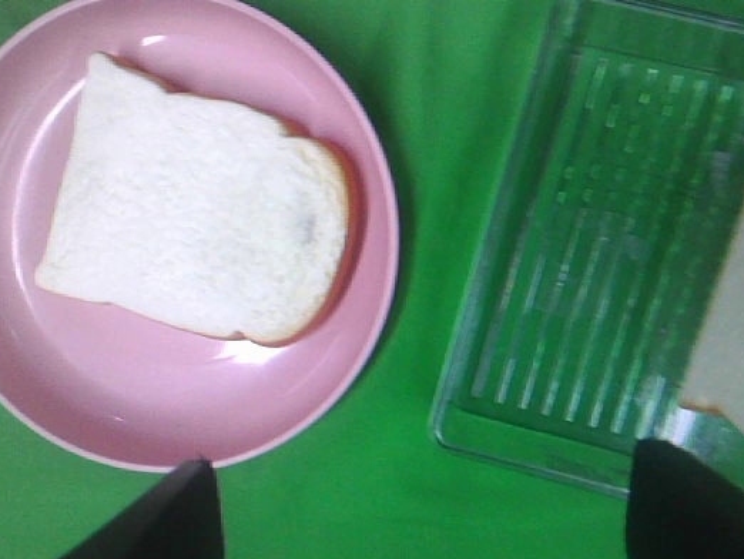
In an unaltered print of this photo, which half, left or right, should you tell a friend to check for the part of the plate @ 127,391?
left
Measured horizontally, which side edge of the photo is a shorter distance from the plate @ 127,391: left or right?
left
